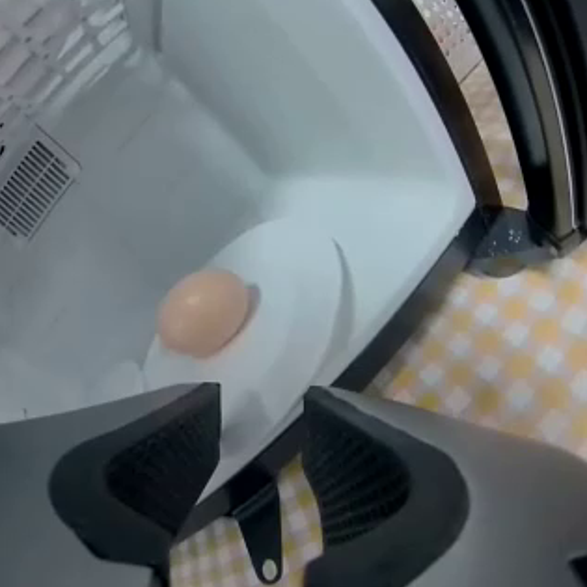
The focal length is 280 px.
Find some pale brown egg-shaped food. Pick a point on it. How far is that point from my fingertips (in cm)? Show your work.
Where the fingertips would meet: pixel (244, 386), depth ≈ 10.7 cm
Pale brown egg-shaped food: pixel (205, 312), depth ≈ 14.0 cm
Ahead = object depth - fingertip depth = 14.0 - 10.7 = 3.3 cm
Right of the fingertips ≈ -2.1 cm
Down from the fingertips ≈ -2.4 cm
Total distance = √(ahead² + right² + down²) = √(3.3² + (-2.1)² + (-2.4)²) = 4.6 cm
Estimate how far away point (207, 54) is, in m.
0.16
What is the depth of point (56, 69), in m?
0.19
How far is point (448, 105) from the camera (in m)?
0.09
